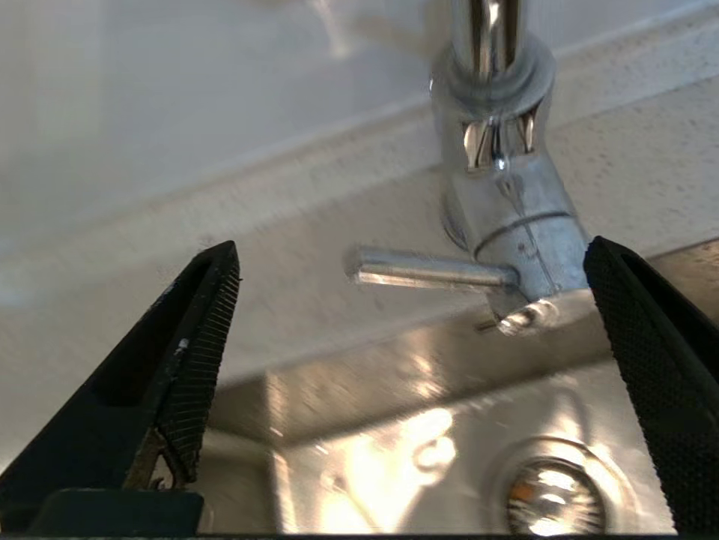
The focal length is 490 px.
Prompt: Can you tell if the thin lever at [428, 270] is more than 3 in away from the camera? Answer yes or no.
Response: Yes

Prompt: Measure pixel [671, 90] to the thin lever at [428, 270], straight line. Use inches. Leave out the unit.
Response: 9.1

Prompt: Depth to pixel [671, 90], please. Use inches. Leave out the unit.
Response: 11.2

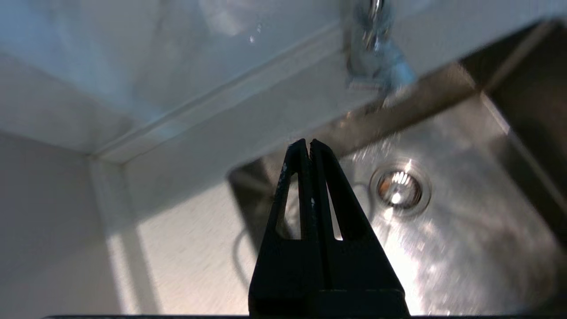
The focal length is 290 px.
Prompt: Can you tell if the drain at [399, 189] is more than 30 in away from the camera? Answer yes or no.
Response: No

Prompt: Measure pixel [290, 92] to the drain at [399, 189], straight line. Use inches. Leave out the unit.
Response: 12.2

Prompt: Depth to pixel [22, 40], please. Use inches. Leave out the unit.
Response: 9.2

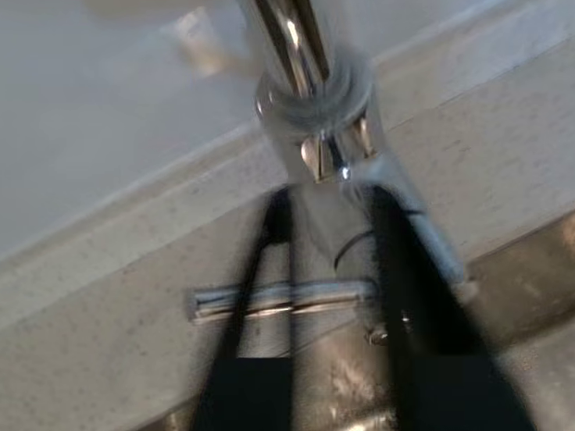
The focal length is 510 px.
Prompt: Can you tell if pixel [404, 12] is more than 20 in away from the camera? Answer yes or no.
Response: No

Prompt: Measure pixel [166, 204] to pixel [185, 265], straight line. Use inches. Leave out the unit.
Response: 1.5

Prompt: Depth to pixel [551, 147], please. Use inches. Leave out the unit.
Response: 10.8

